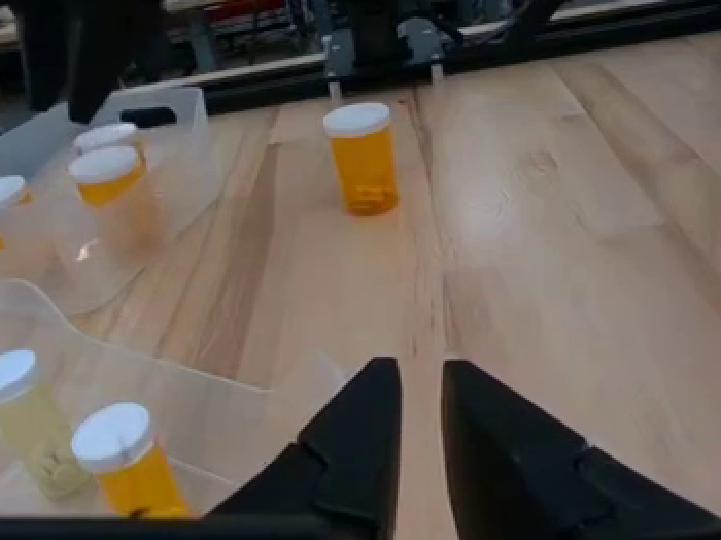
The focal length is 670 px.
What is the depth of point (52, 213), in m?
0.417
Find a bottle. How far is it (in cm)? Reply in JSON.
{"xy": [5, 386], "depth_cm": 25.8}
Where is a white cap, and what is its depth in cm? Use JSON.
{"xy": [114, 435], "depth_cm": 22.1}
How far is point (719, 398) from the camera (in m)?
0.276
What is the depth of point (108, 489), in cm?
22.5
